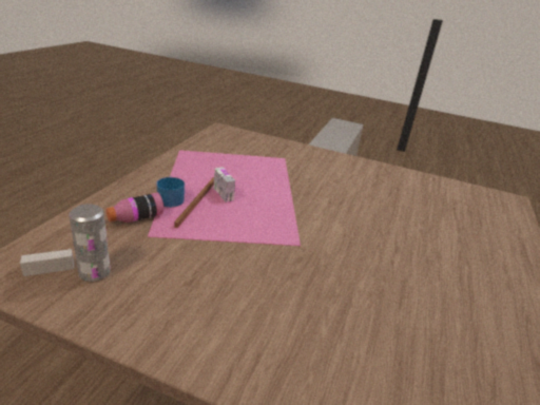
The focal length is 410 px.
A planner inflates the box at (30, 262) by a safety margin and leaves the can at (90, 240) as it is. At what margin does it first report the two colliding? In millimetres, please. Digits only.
15
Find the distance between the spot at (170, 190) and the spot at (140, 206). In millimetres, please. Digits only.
86
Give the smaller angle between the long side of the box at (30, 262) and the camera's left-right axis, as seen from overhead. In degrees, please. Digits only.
22
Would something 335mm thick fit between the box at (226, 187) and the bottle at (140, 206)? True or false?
false
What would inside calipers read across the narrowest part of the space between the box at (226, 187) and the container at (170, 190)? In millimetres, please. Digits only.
87
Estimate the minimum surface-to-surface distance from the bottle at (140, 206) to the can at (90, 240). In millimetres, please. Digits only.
116
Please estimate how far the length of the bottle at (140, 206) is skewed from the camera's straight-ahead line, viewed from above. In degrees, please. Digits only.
52
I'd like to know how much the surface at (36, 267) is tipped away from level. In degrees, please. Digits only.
90
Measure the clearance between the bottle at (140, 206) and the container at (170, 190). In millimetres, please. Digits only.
16
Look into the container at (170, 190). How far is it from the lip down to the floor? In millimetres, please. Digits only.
45
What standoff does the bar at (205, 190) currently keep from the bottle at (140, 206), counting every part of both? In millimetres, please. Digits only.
36
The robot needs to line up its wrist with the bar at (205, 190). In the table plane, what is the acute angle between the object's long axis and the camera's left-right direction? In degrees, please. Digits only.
76
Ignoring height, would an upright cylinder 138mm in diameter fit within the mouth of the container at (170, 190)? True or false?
false
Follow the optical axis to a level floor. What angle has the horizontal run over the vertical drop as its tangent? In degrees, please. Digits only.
60
